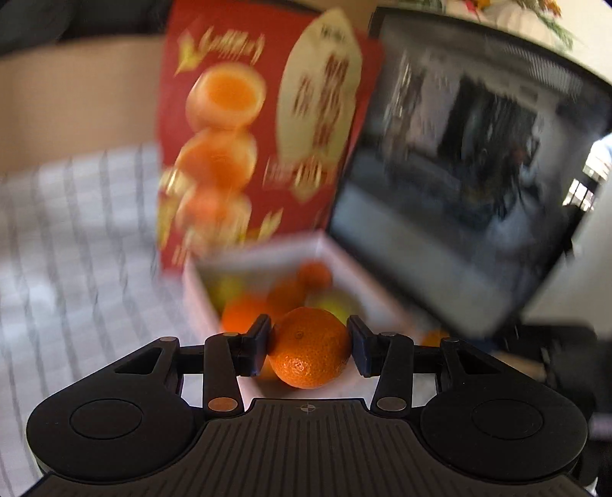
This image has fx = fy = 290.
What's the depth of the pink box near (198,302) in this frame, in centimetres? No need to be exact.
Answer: 26 centimetres
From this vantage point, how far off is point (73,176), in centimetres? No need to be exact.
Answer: 24 centimetres
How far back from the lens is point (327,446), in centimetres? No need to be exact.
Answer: 5 centimetres
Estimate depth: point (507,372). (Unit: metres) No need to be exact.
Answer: 0.06 metres
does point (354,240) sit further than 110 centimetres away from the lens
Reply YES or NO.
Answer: NO
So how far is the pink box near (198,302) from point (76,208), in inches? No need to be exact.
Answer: 8 inches
